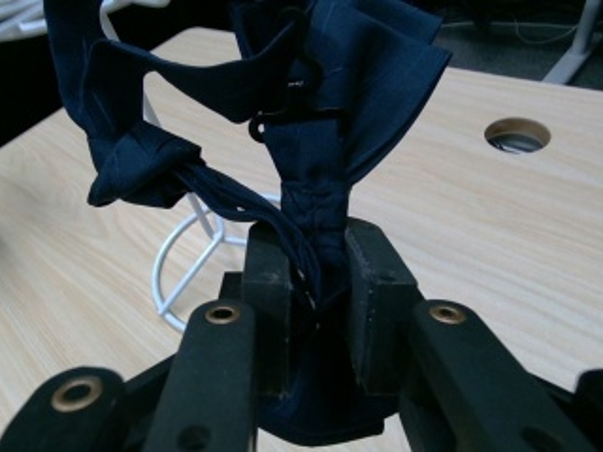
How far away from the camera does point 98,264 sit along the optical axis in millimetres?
347

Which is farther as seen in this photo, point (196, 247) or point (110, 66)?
point (196, 247)

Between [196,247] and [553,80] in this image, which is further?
[553,80]

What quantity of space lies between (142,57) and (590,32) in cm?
174.9

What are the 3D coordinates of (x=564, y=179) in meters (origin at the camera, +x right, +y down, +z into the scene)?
(0.197, -0.035, 0.319)

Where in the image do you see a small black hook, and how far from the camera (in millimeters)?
[277, 113], 91 millimeters

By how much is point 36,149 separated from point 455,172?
0.496 meters

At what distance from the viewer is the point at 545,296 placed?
26.0cm

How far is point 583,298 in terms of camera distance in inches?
10.07

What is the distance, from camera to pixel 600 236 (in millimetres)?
282

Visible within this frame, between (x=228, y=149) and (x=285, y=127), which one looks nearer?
(x=285, y=127)

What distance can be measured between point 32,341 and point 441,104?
0.416 m

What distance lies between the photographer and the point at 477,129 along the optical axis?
37.3 cm

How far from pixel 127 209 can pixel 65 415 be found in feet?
1.203

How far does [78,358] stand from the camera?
0.288 meters

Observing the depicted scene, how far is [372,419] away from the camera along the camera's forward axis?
9.1 centimetres

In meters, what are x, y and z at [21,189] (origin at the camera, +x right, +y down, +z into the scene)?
(-0.323, -0.042, 0.451)

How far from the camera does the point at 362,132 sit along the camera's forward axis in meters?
0.095
